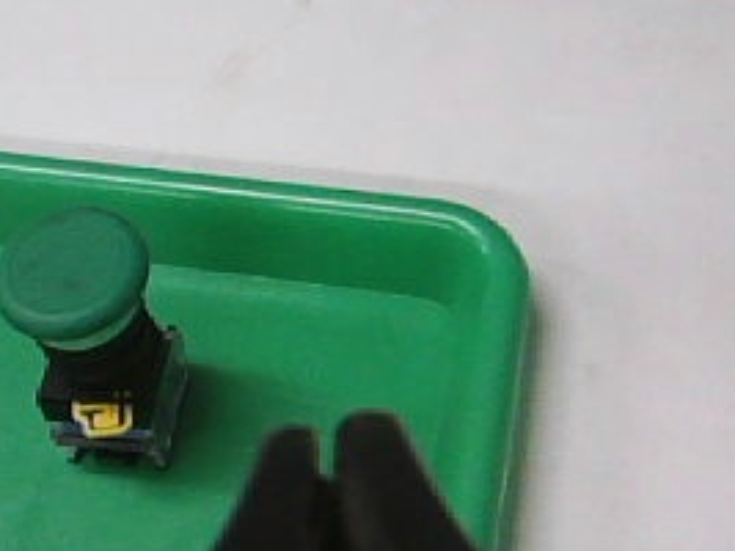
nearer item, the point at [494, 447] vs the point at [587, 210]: point at [494, 447]
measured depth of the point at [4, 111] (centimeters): 46.5
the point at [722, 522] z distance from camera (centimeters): 36.9
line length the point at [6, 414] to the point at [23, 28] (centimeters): 16.1
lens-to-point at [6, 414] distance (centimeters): 39.7
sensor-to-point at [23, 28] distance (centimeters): 48.9
